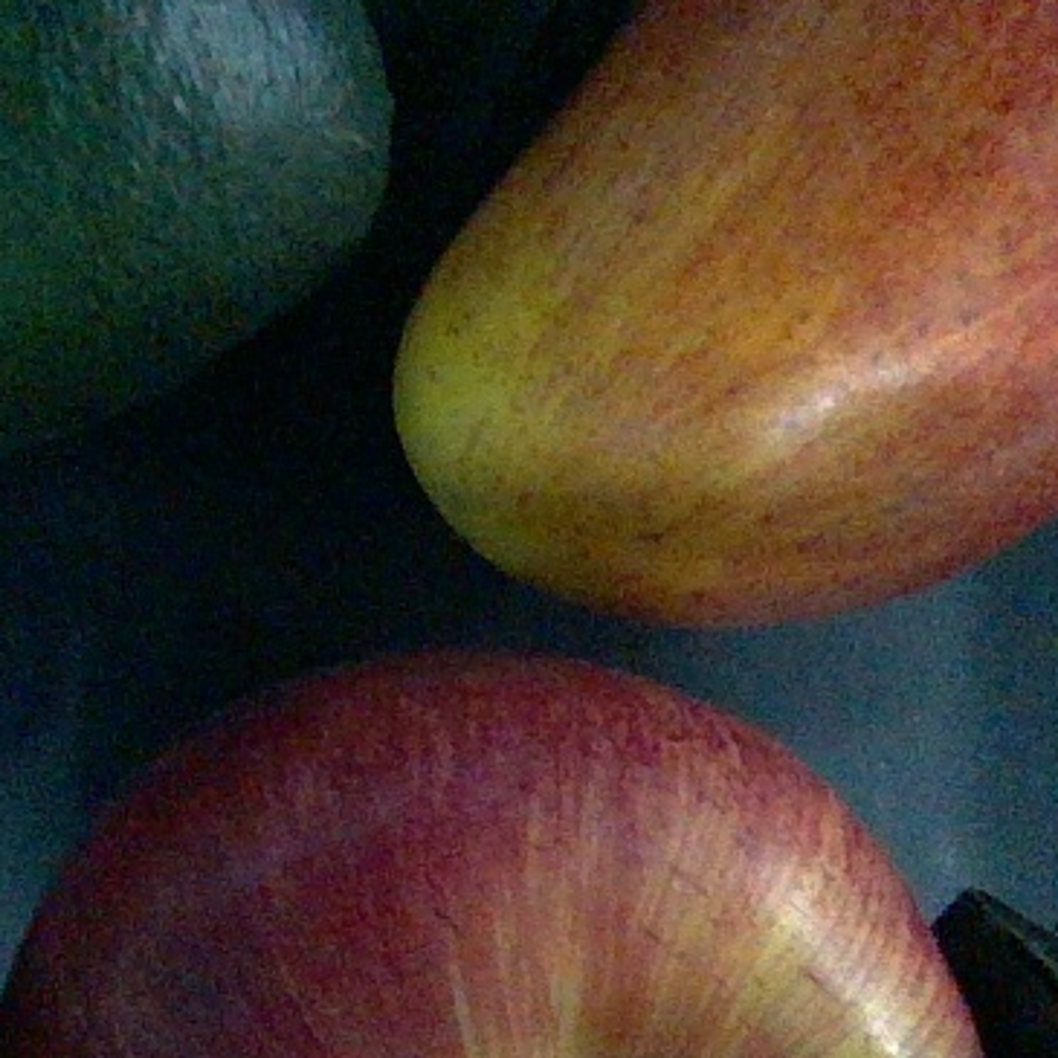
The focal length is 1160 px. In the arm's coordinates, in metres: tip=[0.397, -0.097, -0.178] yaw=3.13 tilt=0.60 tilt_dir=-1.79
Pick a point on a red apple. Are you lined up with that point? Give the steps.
Red apple: pixel (453, 946)
Going straight down, the gripper lands at: (456, 924)
Error right in the picture ≈ -0.007 m
Error up in the picture ≈ 0.004 m
Picture right, in the arm's axes = (cos(yaw), sin(yaw)) = (cos(3.13), sin(3.13)) = (-1.000, 0.012)
Picture up, in the arm's axes = (-sin(yaw), cos(yaw)) = (-0.012, -1.000)
Move = error right × picture right + error up × picture up = -0.007 × (-1.000, 0.012) + 0.004 × (-0.012, -1.000) = (0.007, -0.004) m
Target = tip + move = (0.397, -0.097) + (0.007, -0.004) = (0.404, -0.101) m
Length of the move = √(0.007² + (-0.004)²) = 0.008 m
Lined up (within 0.02 m)? 0.008 < 0.02, so yes
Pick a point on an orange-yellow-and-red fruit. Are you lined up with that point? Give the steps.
Orange-yellow-and-red fruit: pixel (891, 276)
Going straight down, the gripper lands at: (456, 924)
Error right in the picture ≈ 0.025 m
Error up in the picture ≈ 0.049 m
Picture right, in the arm's axes = (cos(yaw), sin(yaw)) = (cos(3.13), sin(3.13)) = (-1.000, 0.012)
Picture up, in the arm's axes = (-sin(yaw), cos(yaw)) = (-0.012, -1.000)
Move = error right × picture right + error up × picture up = 0.025 × (-1.000, 0.012) + 0.049 × (-0.012, -1.000) = (-0.026, -0.049) m
Target = tip + move = (0.397, -0.097) + (-0.026, -0.049) = (0.371, -0.146) m
Length of the move = √((-0.026)² + (-0.049)²) = 0.055 m
Lined up (within 0.02 m)? 0.055 ≥ 0.02, so no
